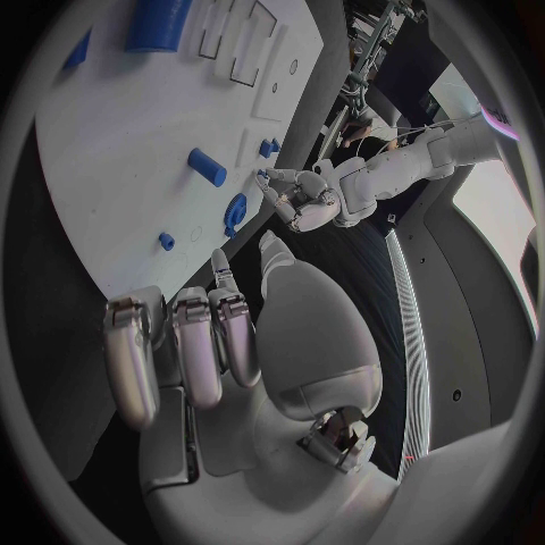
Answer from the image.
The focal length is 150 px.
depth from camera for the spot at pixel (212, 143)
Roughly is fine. About 14 cm.
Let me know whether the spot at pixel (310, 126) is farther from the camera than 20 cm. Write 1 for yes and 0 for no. 1
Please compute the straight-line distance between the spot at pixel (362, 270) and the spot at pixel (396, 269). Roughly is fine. About 100 cm.
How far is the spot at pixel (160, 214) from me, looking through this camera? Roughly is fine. About 12 cm.
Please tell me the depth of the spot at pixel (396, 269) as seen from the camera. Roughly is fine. About 185 cm.
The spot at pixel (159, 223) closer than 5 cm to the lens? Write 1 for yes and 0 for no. 0
